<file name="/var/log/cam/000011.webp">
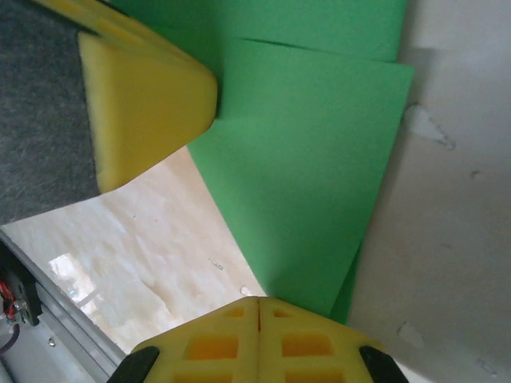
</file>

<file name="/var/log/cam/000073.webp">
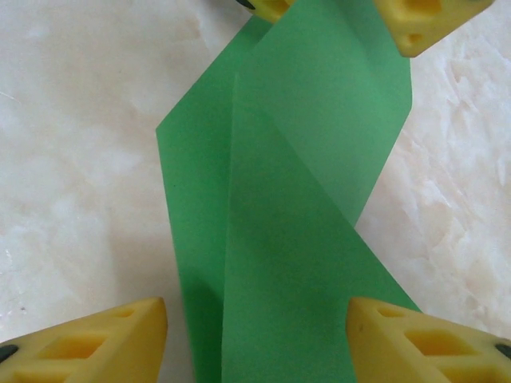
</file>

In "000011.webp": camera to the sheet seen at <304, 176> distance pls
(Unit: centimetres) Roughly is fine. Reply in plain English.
8 cm or so.
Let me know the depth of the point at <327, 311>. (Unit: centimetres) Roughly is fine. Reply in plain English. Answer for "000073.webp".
The camera is 10 cm from the point at <327, 311>.
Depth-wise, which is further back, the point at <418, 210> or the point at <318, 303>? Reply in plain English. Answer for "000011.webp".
The point at <318, 303> is farther.
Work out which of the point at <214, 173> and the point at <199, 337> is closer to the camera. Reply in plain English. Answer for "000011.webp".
The point at <199, 337>, by the look of it.
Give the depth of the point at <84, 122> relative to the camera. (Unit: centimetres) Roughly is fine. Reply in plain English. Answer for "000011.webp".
Maybe 6 cm.
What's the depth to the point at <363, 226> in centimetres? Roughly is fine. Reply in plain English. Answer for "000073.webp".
The depth is 15 cm.
